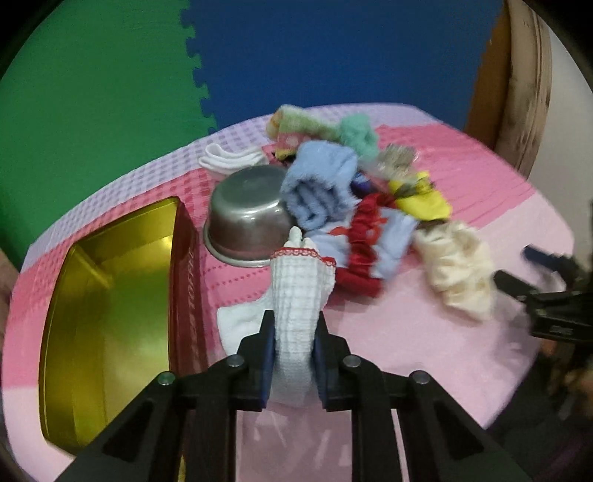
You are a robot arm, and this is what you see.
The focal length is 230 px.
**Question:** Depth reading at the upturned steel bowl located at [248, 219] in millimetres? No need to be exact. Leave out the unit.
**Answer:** 196

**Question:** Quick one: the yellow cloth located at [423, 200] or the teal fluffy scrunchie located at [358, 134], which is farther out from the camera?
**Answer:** teal fluffy scrunchie

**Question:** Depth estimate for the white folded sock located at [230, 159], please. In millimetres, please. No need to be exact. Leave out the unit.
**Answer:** 258

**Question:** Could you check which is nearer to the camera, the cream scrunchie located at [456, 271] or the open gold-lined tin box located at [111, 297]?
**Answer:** cream scrunchie

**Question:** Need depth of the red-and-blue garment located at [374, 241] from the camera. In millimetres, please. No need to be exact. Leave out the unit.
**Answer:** 177

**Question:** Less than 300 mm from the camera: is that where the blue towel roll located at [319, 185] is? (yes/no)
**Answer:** yes

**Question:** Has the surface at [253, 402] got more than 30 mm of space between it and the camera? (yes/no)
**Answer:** yes

